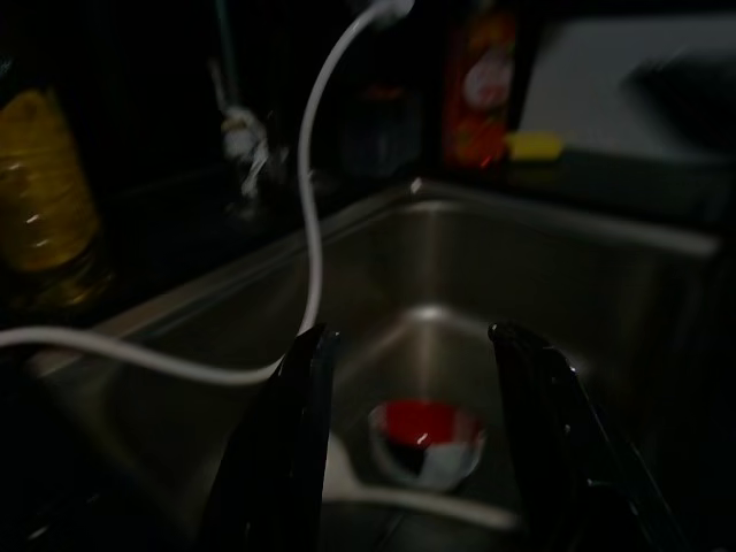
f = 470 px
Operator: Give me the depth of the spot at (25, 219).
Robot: approx. 13.7 in
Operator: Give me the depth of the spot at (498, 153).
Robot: approx. 26.0 in
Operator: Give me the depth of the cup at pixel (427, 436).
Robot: approx. 18.8 in
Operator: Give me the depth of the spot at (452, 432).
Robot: approx. 19.0 in
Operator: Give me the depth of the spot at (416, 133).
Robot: approx. 26.7 in
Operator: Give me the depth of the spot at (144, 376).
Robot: approx. 14.5 in
